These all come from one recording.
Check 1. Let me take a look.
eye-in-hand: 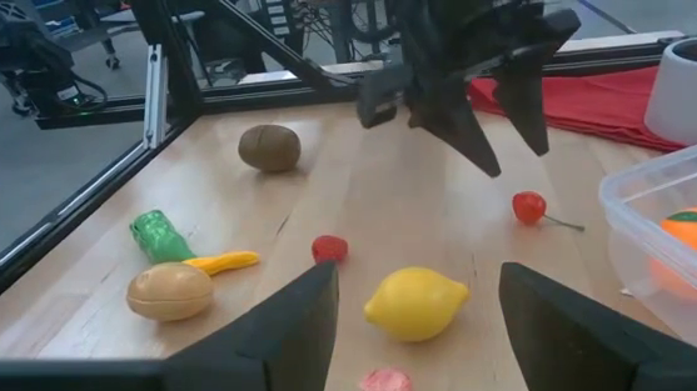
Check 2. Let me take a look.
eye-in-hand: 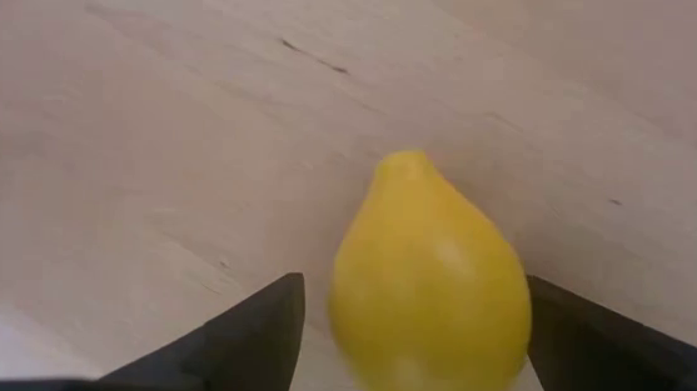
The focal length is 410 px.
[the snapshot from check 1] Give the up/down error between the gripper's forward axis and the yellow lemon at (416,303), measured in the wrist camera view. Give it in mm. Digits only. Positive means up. -69
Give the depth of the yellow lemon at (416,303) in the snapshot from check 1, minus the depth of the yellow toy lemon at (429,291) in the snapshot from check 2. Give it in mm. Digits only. 153
